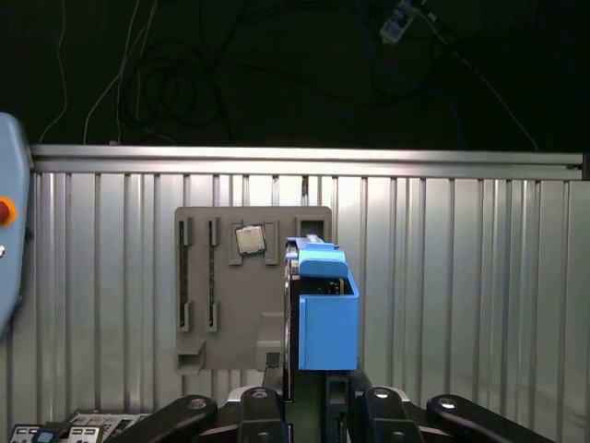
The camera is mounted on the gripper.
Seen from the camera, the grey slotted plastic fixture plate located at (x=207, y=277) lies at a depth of 0.47 m.
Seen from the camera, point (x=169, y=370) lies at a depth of 0.49 m.
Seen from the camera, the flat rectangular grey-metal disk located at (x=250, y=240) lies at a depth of 0.47 m.
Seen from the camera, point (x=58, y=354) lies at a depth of 0.49 m.
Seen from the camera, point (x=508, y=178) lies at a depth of 0.49 m.
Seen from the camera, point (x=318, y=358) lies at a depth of 0.12 m.
